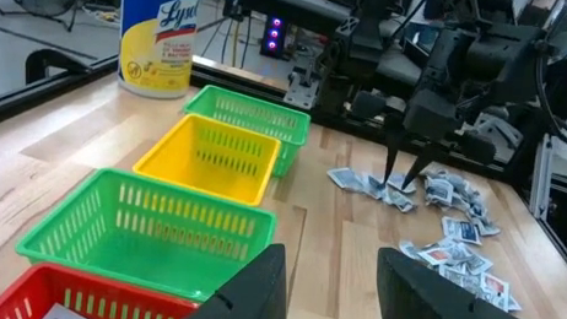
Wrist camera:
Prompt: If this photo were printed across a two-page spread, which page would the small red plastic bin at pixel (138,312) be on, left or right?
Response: left

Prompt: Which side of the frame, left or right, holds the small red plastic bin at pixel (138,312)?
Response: left

